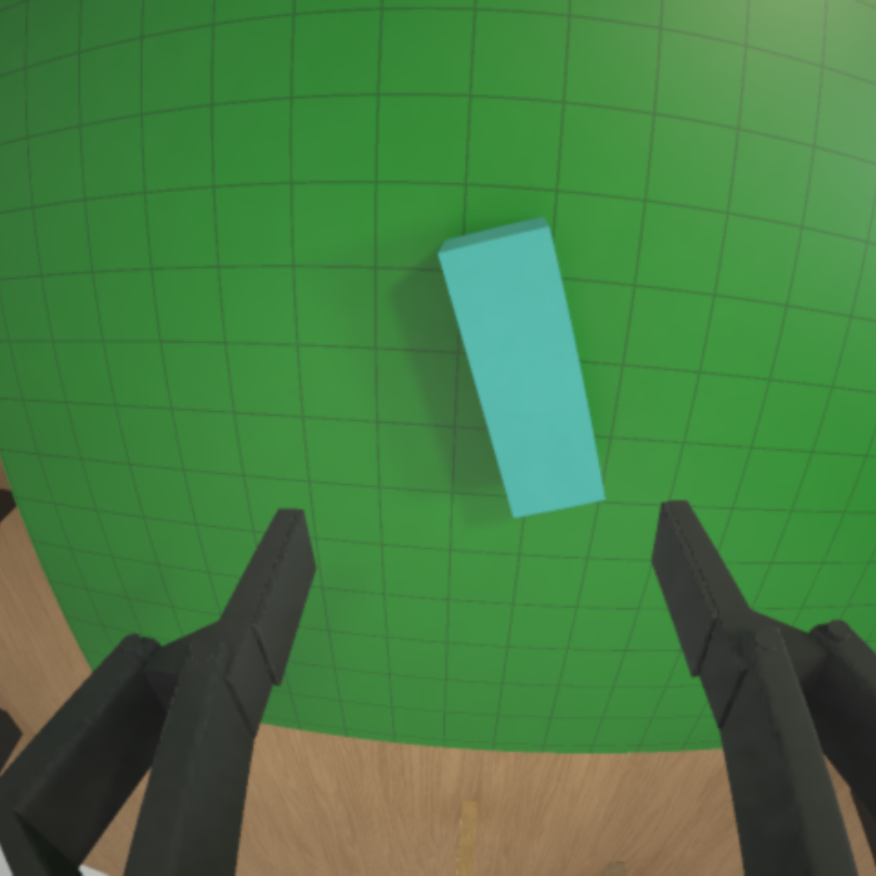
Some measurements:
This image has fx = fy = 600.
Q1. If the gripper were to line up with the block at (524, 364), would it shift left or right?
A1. Right.

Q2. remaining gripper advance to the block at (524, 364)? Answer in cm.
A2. 10.5 cm.

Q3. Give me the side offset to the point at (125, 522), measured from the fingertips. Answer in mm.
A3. Left by 212 mm.

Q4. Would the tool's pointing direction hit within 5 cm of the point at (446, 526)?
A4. No.

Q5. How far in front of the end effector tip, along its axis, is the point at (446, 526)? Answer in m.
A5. 0.137 m.

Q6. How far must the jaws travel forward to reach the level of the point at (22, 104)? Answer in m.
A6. 0.145 m.

